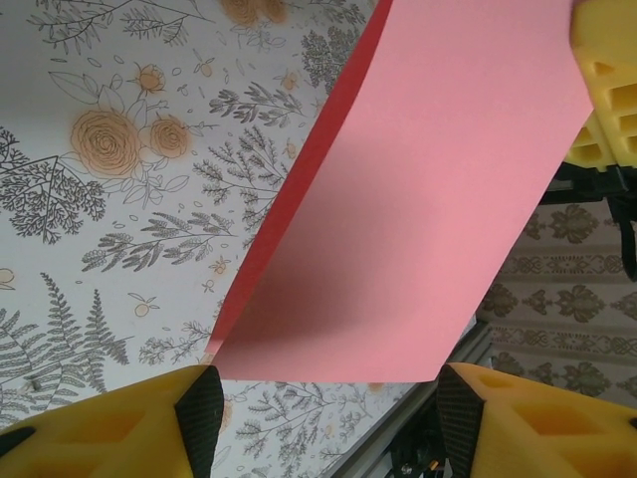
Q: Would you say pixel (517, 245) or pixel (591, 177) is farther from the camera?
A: pixel (517, 245)
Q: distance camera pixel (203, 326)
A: about 277 mm
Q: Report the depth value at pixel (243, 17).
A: about 319 mm
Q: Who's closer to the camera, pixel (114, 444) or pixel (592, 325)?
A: pixel (114, 444)
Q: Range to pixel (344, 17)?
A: about 434 mm
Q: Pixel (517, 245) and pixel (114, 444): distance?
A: about 765 mm
